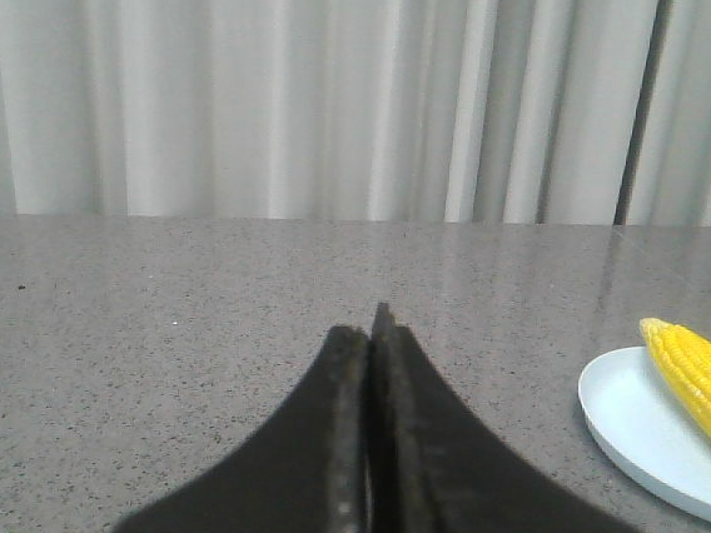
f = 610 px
Query: Which has the larger depth value, the point at (x=20, y=422) or the point at (x=636, y=139)? Reply in plain English.
Result: The more distant is the point at (x=636, y=139).
Query: In the actual world, the point at (x=587, y=413) is how far from the point at (x=567, y=471)? Reply in plain English.
Result: Estimated: 43 mm.
Query: which is deeper the point at (x=587, y=413) or the point at (x=451, y=10)
Reply in plain English.
Result: It's the point at (x=451, y=10).
Query: Now find how far the point at (x=636, y=139) is from the point at (x=20, y=422). Reply in plain English.
Result: Looks like 779 mm.
Query: What's the length of the vector from the point at (x=353, y=46) to the point at (x=674, y=413)? Reply in plain English.
Result: Roughly 531 mm in a straight line.
Query: For this image, determine the depth of the point at (x=674, y=413). Reply in plain English.
Result: About 447 mm from the camera.
Query: Of the point at (x=567, y=471) and the point at (x=353, y=46), which is a longer way from the camera? Reply in plain English.
Result: I think the point at (x=353, y=46).
